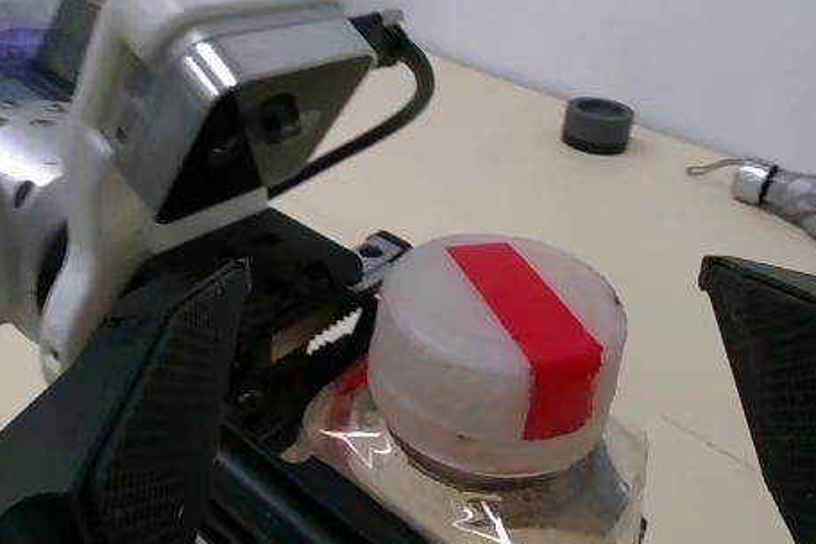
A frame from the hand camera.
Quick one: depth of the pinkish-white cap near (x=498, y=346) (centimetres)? 9.6cm
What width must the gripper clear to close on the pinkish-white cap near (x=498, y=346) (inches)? 1.4in
